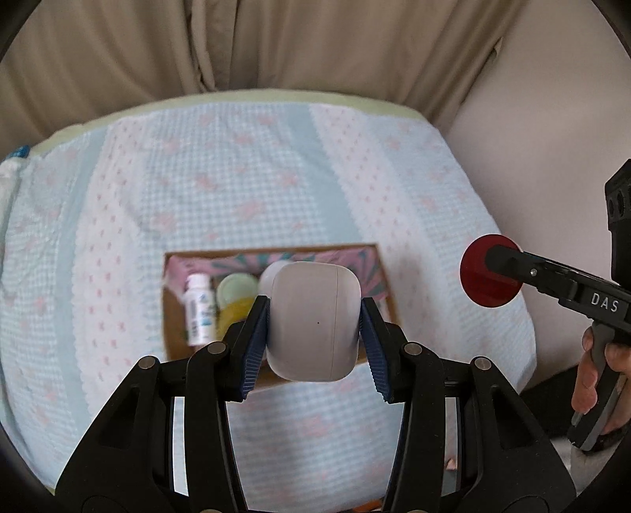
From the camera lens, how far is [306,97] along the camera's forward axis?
626 millimetres

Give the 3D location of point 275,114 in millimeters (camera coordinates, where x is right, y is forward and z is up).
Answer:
(-106, 559, 335)

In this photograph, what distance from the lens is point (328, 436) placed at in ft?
1.003

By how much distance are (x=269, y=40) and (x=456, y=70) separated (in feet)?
2.328

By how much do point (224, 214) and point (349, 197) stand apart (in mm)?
262

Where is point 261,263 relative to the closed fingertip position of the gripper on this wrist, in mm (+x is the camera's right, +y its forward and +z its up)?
(-80, 217, 7)

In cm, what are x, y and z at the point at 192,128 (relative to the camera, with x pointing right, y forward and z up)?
(-29.5, 48.0, 27.6)

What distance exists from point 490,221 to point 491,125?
0.394m

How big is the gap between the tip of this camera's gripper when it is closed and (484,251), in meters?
0.123

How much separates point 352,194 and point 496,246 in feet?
1.324

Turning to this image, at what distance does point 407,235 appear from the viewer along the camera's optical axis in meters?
0.514

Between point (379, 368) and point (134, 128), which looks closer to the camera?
point (379, 368)

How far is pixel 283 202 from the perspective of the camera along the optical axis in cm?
46.8

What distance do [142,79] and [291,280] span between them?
774 mm

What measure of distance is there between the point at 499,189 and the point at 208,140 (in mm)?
956

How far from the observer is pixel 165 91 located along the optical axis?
0.527m

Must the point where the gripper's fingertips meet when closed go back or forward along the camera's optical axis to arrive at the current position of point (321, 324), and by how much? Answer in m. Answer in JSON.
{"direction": "back", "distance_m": 0.027}

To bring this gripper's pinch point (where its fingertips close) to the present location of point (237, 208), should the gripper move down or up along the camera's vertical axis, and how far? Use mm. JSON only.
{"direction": "up", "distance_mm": 102}

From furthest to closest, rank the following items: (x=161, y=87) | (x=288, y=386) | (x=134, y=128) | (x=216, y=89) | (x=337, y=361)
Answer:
(x=216, y=89), (x=161, y=87), (x=134, y=128), (x=288, y=386), (x=337, y=361)

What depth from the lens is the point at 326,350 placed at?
0.101m

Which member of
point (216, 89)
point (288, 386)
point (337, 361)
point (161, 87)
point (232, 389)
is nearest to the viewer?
point (232, 389)

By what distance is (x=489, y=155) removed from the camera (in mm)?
709

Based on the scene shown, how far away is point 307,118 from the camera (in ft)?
1.911

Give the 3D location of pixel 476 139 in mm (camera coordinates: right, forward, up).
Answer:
(637, 745, 416)

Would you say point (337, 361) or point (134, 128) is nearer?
point (337, 361)

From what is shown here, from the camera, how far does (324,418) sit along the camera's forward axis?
32.0 cm

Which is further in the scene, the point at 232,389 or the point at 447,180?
the point at 447,180
